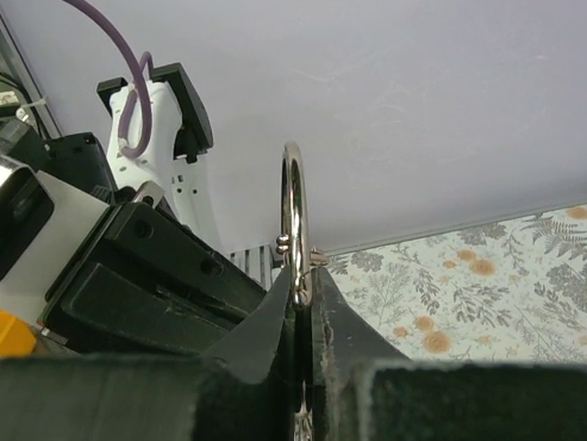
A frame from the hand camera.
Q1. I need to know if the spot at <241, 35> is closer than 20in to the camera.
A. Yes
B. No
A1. B

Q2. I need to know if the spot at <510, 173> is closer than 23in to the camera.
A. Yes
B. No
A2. B

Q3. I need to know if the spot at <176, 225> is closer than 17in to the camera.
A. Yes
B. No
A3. A

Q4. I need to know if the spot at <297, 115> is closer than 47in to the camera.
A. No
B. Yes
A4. B

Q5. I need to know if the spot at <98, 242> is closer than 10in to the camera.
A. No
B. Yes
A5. B

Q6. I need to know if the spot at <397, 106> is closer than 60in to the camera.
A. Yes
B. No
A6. A

